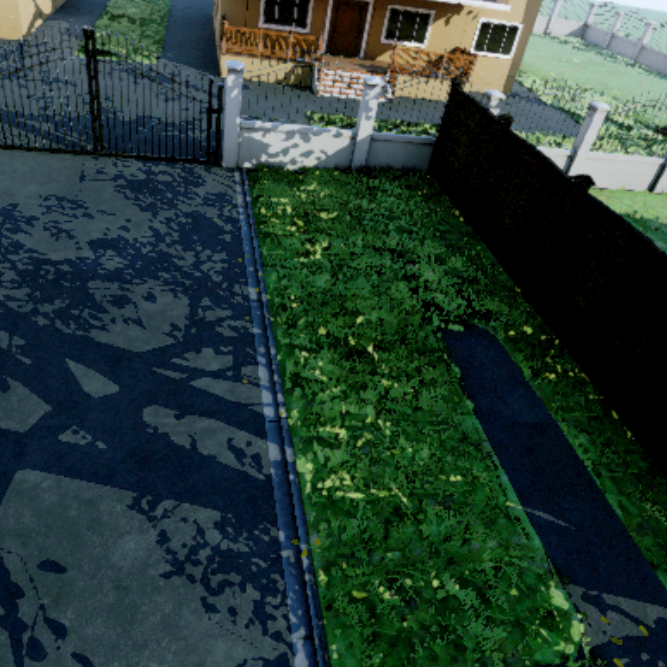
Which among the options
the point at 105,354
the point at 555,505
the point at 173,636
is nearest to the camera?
the point at 173,636

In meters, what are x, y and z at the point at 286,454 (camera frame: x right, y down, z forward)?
(-0.62, 1.55, 7.25)

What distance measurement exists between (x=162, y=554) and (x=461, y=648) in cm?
322

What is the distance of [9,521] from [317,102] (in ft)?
56.5

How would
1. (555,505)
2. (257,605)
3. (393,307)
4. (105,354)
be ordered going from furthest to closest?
(393,307) > (105,354) > (555,505) > (257,605)

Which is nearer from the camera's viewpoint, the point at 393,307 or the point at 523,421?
the point at 523,421

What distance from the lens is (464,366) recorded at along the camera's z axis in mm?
9181

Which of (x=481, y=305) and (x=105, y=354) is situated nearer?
(x=105, y=354)

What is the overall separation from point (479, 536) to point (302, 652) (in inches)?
96.4

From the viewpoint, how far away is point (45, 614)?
5341mm

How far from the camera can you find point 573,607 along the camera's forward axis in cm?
627

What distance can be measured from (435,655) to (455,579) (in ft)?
2.80

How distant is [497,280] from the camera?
11.4 metres

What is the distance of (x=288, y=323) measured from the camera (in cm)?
940

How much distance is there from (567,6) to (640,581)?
243 ft

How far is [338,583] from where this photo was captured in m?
5.99

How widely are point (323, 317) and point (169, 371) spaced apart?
281 cm

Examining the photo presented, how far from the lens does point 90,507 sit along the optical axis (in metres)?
6.24

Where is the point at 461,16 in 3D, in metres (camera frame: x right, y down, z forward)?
(5.20, -13.02, 22.12)

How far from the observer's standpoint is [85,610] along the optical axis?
5.43 meters

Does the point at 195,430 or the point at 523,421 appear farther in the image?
the point at 523,421

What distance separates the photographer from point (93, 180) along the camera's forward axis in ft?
39.7

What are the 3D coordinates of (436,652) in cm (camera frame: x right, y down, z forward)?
(102, 316, 571)
